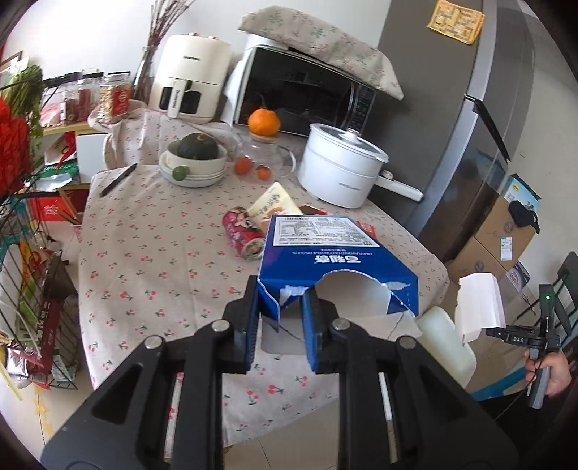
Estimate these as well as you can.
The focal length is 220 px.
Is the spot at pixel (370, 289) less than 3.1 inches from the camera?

No.

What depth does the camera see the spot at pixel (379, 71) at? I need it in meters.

Approximately 0.547 meters.

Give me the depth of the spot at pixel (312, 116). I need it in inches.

Approximately 24.9 inches.

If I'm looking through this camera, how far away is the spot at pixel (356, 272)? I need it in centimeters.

Approximately 11.0 centimeters.

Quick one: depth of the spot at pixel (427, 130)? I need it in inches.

Approximately 24.0 inches.

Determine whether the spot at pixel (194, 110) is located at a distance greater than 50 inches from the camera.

No.

